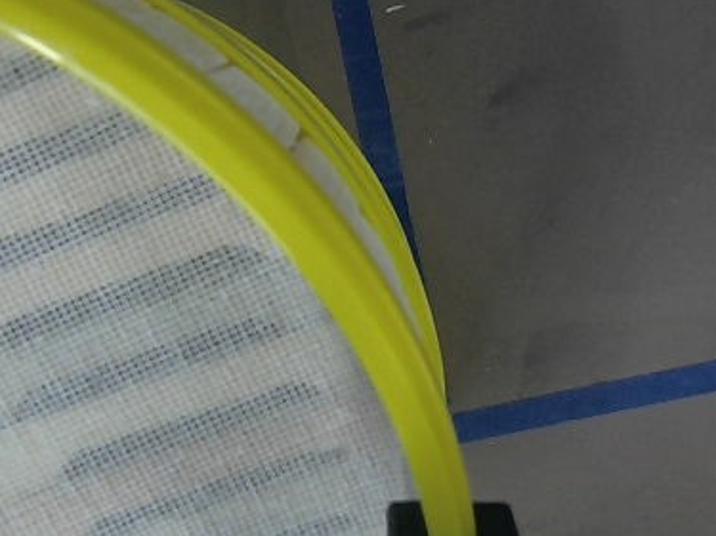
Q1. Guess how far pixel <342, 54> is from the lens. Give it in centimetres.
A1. 24.4cm

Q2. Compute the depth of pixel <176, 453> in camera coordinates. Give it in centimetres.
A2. 17.4cm

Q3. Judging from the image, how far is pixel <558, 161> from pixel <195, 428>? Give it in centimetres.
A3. 13.4cm

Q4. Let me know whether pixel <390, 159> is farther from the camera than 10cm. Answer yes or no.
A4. yes

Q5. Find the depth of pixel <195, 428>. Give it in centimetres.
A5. 17.2cm

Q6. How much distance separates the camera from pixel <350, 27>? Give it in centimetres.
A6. 24.3cm

